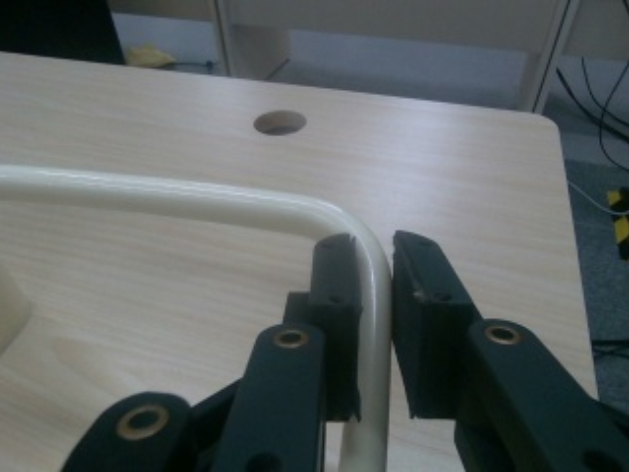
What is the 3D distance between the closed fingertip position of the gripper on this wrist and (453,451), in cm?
12.4

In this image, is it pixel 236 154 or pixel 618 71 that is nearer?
pixel 236 154

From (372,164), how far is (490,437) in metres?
0.300

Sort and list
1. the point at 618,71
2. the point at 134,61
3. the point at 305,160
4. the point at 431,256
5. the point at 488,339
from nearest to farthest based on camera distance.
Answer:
1. the point at 488,339
2. the point at 431,256
3. the point at 305,160
4. the point at 618,71
5. the point at 134,61

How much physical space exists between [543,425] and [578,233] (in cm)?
141.9

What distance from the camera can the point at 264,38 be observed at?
6.362 feet

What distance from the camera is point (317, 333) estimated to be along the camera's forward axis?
0.068 meters

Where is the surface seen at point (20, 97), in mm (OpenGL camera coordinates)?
(-314, 148, -468)

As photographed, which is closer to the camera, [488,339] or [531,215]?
[488,339]

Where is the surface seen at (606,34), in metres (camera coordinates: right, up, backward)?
(0.885, 0.611, -1.247)

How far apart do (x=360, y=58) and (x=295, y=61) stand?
1.129 ft

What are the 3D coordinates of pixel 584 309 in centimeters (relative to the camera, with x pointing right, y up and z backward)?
(15.3, -4.2, -23.4)

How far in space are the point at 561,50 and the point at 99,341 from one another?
1573 mm

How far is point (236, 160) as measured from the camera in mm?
362

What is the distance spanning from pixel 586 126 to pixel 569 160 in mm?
284

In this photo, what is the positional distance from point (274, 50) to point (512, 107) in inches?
44.44

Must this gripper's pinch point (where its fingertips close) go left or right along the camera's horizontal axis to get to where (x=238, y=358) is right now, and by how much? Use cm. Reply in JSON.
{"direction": "left", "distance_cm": 5.3}

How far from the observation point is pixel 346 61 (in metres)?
2.211

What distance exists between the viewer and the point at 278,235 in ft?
0.955

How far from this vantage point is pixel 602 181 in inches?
55.25

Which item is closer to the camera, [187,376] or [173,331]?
[187,376]

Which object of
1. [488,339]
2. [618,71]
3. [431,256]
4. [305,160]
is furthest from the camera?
[618,71]

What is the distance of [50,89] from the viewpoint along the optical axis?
480 mm

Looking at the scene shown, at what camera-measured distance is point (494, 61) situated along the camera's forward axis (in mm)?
2171

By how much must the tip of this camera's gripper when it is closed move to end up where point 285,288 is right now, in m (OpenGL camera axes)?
(-0.031, -0.025, -0.145)

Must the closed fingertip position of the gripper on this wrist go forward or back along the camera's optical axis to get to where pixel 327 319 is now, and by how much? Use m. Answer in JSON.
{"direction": "back", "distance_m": 0.039}

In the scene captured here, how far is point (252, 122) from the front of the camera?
40.9 centimetres
